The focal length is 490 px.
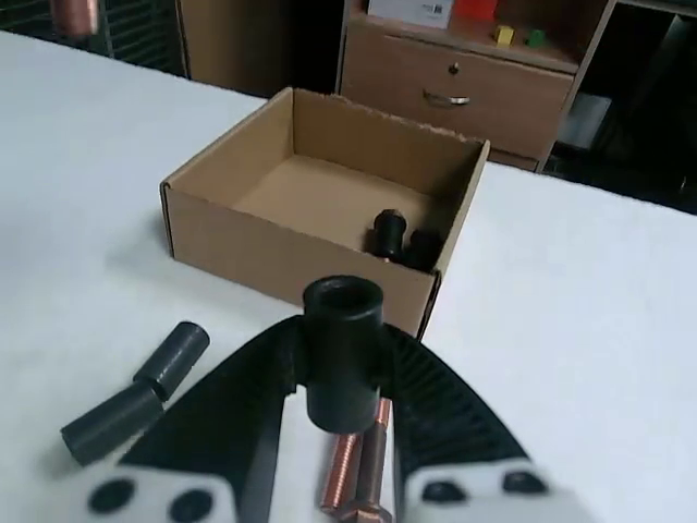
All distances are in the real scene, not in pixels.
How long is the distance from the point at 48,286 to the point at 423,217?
0.771ft

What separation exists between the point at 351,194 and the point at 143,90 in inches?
9.22

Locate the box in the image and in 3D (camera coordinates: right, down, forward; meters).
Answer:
(328, 196), at (-0.022, -0.048, 0.357)

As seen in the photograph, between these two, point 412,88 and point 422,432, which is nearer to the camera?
point 422,432

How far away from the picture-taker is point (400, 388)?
0.105 meters

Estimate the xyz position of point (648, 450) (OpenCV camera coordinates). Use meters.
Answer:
(0.138, 0.090, 0.234)

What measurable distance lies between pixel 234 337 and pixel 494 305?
0.154m

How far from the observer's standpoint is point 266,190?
0.354 meters

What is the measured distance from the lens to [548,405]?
24.6 cm

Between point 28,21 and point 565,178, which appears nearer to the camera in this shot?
point 28,21

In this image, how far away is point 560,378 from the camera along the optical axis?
0.261 metres

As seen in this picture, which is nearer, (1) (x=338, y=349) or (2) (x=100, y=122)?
(1) (x=338, y=349)

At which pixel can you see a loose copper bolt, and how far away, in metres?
(354, 470), 0.201 metres

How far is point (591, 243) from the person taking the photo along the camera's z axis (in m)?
0.361

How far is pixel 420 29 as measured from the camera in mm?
1086

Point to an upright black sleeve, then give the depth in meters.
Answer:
(343, 328), 0.116 meters

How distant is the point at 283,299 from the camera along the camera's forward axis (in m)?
0.276

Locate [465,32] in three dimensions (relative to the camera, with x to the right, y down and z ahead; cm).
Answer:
(24.2, -51.7, 110.9)

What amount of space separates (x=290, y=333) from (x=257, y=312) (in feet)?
0.495

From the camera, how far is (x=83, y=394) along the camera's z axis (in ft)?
0.710
